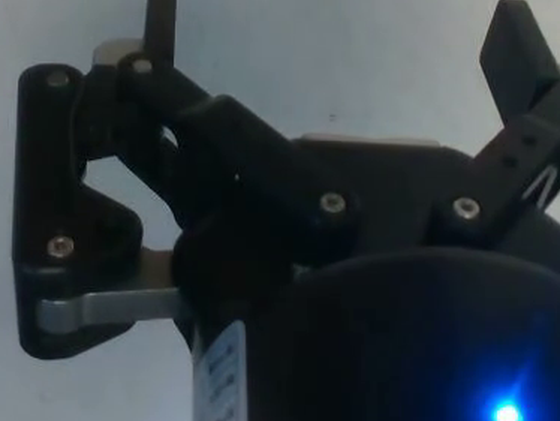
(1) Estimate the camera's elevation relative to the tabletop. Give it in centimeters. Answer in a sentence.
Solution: It's 29.6 centimeters up.
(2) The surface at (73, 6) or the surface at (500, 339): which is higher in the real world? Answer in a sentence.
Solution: It's the surface at (500, 339).
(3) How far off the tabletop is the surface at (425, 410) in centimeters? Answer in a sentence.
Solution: Its height is 24.2 centimeters.
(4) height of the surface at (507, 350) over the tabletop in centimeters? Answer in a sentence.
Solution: It's 23.5 centimeters up.
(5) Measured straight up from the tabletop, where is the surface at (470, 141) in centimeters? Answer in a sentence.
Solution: Its height is 0.0 centimeters.
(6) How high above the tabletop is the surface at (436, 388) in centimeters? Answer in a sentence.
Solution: It's 24.0 centimeters up.
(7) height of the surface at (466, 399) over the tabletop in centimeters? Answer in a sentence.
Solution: Its height is 24.1 centimeters.
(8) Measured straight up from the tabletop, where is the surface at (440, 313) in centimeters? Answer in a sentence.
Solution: Its height is 23.0 centimeters.
